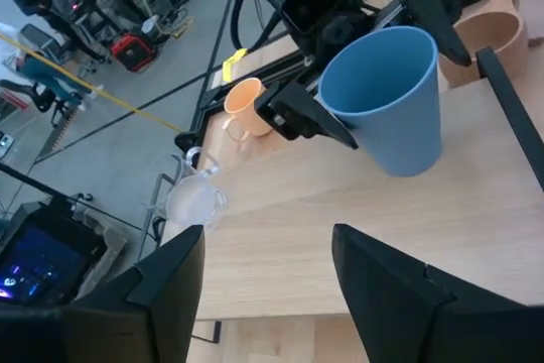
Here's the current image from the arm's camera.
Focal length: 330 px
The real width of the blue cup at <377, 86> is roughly 7.5 cm.
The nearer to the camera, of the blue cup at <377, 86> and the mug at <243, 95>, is the blue cup.
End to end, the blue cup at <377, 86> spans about 10.8 cm.
